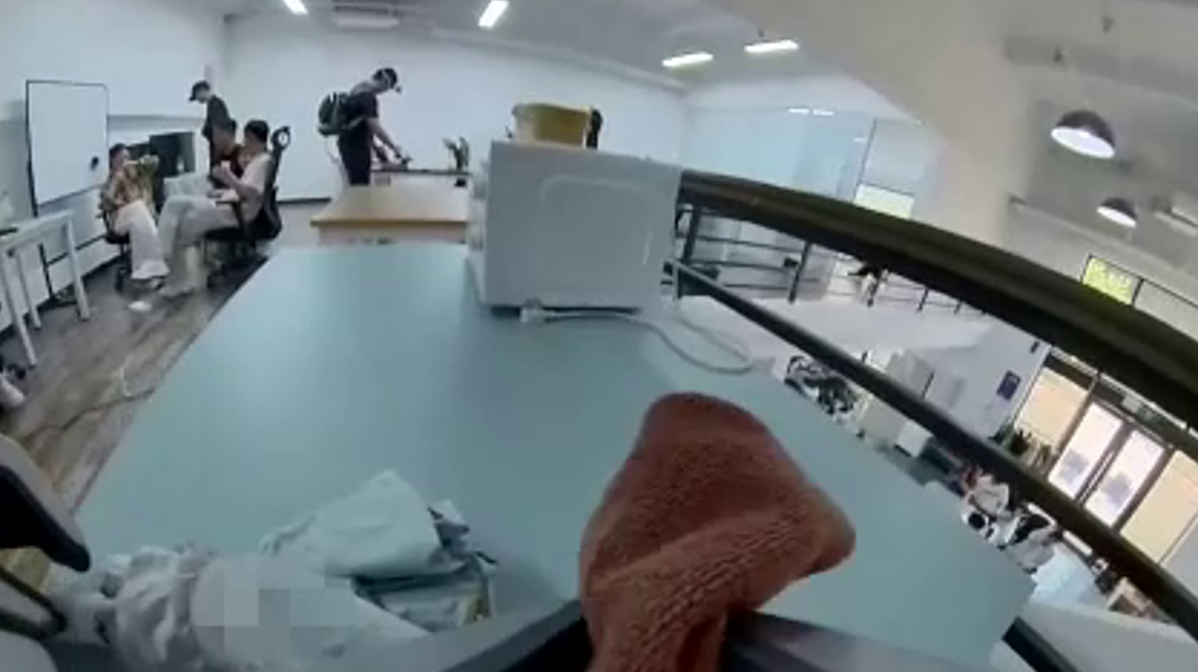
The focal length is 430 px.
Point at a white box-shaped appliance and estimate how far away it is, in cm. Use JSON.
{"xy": [564, 228], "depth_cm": 60.5}
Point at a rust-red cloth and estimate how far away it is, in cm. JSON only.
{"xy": [705, 524], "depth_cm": 9.5}
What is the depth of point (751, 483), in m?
0.098
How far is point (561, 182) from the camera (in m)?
0.567
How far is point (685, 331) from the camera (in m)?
0.707
